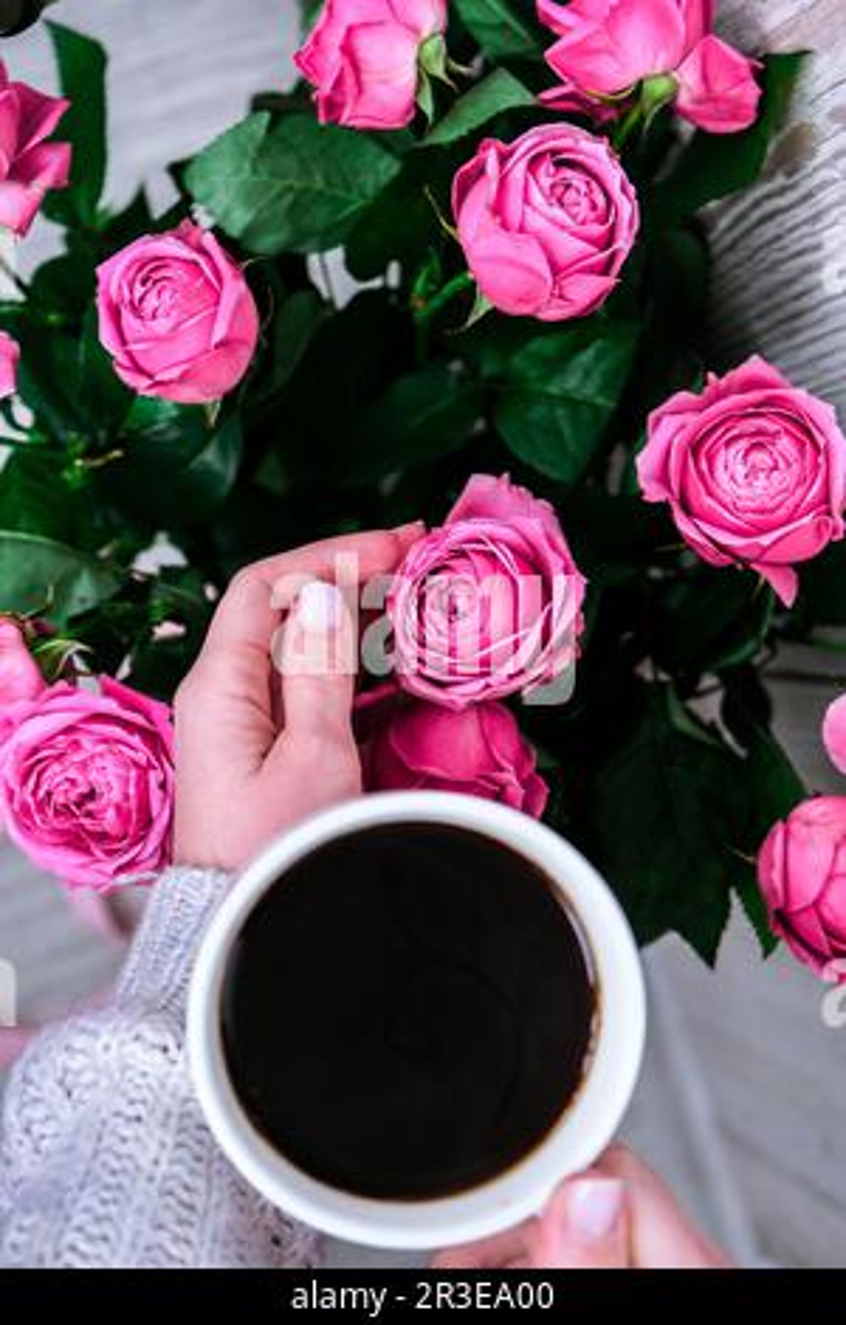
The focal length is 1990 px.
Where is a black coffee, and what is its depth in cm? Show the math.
Pixel: (407, 1013)
Edge pixels: (300, 1165), (520, 858)
Apparent span = √((520 - 300)² + (1165 - 858)²) = 378 px
Real span ≈ 8.0 cm
Distance from the camera = focal length · real span / apparent span = 1990 · 8.0 / 378 = 42.1 cm
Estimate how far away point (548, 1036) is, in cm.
42.5
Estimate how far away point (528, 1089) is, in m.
0.42
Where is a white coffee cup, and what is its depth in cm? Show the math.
Pixel: (556, 1143)
Edge pixels: (252, 1182), (607, 889)
Apparent span = √((607 - 252)² + (1182 - 889)²) = 460 px
Real span ≈ 9.4 cm
Distance from the camera = focal length · real span / apparent span = 1990 · 9.4 / 460 = 40.7 cm
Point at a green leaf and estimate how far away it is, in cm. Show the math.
Pixel: (669, 827)
Edge pixels: (652, 686), (709, 962)
Apparent span = √((709 - 652)² + (962 - 686)²) = 282 px
Real span ≈ 7.7 cm
Distance from the camera = focal length · real span / apparent span = 1990 · 7.7 / 282 = 54.3 cm
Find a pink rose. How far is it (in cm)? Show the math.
Pixel: (486, 601)
Edge pixels: (446, 706), (528, 494)
Apparent span = √((528 - 446)² + (706 - 494)²) = 227 px
Real span ≈ 5.1 cm
Distance from the camera = focal length · real span / apparent span = 1990 · 5.1 / 227 = 44.7 cm
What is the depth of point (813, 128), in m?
0.50
